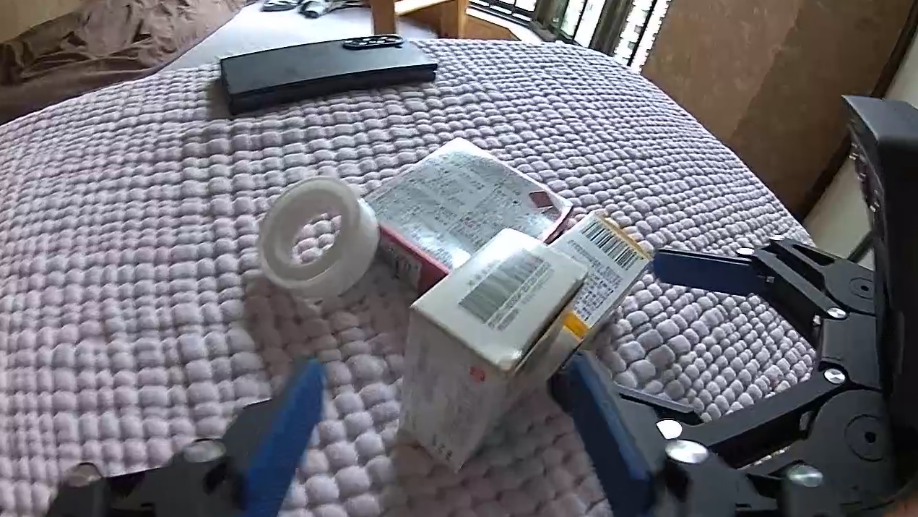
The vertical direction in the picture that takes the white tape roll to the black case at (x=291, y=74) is up.
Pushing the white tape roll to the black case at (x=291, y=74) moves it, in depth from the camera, farther
